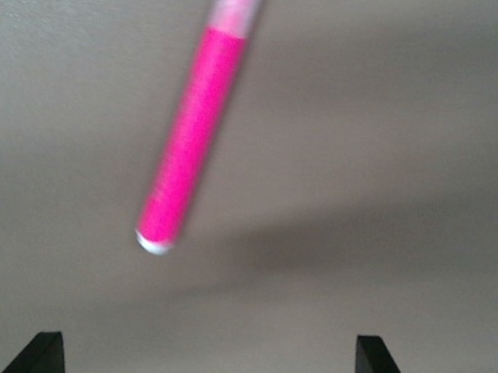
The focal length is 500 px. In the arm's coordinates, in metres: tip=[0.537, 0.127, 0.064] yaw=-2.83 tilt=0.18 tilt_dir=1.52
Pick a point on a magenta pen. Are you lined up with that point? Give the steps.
Magenta pen: at (200, 108)
Going straight down, the gripper lands at: (232, 253)
Error right in the image ≈ -0.010 m
Error up in the image ≈ 0.069 m
Image right, in the arm's axes = (cos(yaw), sin(yaw)) = (cos(-2.83), sin(-2.83)) = (-0.952, -0.307)
Image up, in the arm's axes = (-sin(yaw), cos(yaw)) = (0.307, -0.952)
Move = error right × image right + error up × image up = -0.010 × (-0.952, -0.307) + 0.069 × (0.307, -0.952) = (0.031, -0.063) m
Goal = tip + move = (0.537, 0.127) + (0.031, -0.063) = (0.568, 0.064) m
Distance to move = √(0.031² + (-0.063)²) = 0.070 m
Lined up (within 0.02 m)? 0.070 ≥ 0.02, so no
